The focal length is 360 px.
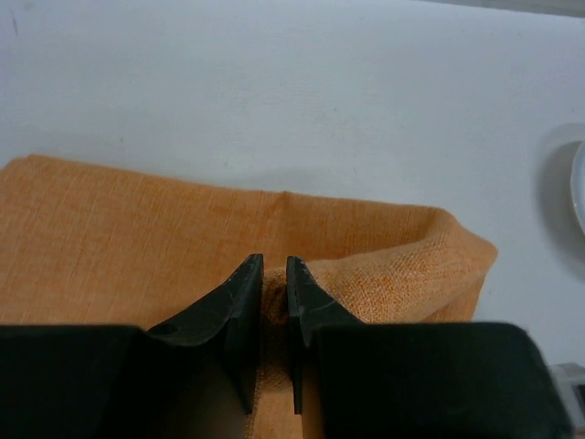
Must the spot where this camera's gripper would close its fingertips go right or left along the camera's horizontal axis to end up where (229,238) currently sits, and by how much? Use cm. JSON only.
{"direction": "left", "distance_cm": 4.6}

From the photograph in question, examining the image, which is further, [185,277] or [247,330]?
[185,277]

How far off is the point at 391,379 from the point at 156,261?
265mm

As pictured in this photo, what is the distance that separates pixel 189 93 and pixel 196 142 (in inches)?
1.88

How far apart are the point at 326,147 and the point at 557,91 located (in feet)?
1.098

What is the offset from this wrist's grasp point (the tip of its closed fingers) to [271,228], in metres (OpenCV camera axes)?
(-0.013, -0.013, 0.137)

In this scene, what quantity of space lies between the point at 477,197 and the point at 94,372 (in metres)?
0.409

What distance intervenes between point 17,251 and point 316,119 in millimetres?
271

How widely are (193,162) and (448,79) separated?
303 mm

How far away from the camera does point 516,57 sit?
445mm

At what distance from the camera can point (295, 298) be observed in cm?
9.8

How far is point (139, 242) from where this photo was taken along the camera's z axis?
27.3cm

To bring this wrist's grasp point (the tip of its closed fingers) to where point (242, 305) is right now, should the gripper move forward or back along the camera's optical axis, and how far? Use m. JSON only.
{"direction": "back", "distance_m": 0.058}

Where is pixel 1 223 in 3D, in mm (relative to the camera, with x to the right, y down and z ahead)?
(-215, -1, 259)

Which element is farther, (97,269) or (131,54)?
(131,54)

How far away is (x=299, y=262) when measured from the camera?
13.5cm

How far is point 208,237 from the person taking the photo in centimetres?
28.3

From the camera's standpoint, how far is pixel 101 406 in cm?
2.9

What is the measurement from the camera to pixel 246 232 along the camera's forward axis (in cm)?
28.6

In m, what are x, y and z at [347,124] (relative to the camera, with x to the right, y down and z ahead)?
(0.053, -0.101, 0.360)

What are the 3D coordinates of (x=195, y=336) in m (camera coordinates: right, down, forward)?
(-0.020, 0.022, 0.070)

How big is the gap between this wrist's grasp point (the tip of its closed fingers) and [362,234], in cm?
10.6

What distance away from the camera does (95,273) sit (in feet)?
0.848

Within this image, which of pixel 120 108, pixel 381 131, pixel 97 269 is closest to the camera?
pixel 97 269

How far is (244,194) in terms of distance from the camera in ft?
0.979

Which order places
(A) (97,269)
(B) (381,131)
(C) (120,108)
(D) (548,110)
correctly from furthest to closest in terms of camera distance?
(D) (548,110) > (B) (381,131) > (C) (120,108) > (A) (97,269)

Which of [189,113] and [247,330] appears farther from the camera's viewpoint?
[189,113]
